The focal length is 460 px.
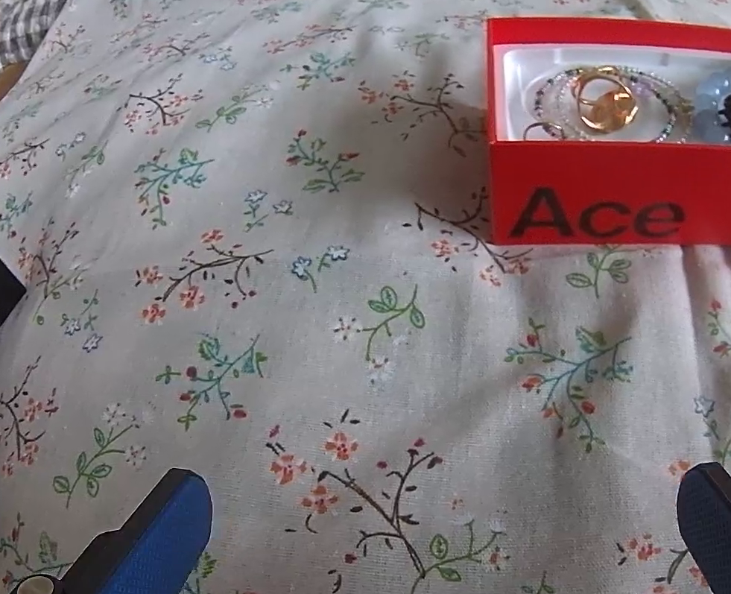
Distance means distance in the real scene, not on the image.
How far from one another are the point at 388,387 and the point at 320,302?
0.045m

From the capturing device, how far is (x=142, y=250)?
247mm

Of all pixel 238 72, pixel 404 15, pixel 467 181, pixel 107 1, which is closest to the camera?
pixel 467 181

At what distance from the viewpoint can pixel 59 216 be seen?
0.920 ft

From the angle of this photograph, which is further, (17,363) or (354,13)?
(354,13)

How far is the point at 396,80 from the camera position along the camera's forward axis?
29.3 centimetres

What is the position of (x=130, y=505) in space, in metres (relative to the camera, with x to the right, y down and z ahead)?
(-0.087, 0.074, 0.176)

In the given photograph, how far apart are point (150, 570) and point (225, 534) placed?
0.291 ft

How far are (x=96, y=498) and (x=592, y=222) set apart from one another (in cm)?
22.2

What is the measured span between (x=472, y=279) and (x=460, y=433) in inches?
2.51

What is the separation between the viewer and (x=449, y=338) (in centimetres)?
20.0

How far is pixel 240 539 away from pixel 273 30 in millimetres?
335

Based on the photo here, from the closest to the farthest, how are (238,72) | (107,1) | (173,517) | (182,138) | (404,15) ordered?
(173,517) → (182,138) → (238,72) → (404,15) → (107,1)

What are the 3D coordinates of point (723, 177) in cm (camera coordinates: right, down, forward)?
(13.2, -4.6, 17.1)

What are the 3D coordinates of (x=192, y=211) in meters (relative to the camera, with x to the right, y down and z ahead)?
(-0.085, -0.041, 0.256)

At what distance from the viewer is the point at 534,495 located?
16.1cm

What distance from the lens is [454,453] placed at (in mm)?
175

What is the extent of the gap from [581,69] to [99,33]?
0.484 metres

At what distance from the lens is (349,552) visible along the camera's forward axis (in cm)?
15.8

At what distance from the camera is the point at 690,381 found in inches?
6.82

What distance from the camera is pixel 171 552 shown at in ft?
0.299

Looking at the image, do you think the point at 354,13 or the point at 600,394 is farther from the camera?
the point at 354,13

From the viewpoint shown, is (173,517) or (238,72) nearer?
(173,517)
